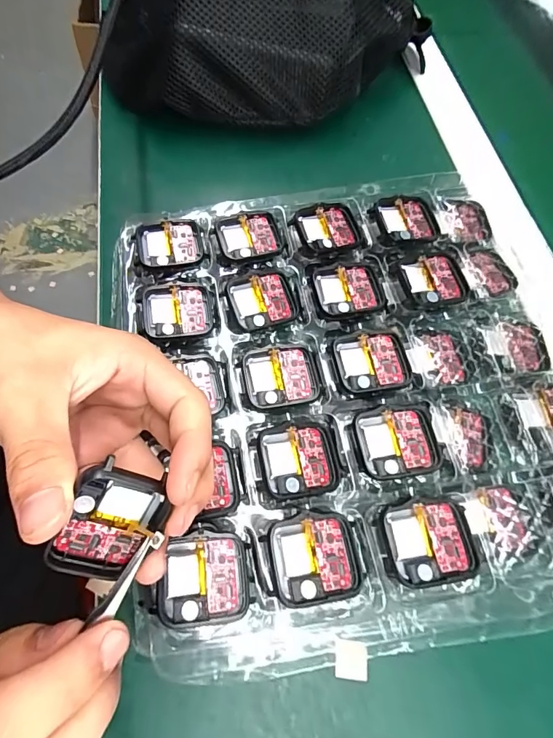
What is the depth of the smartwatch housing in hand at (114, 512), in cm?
15.0
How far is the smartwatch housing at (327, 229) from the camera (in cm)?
28.4
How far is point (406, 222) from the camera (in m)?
0.286
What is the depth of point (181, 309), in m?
0.255
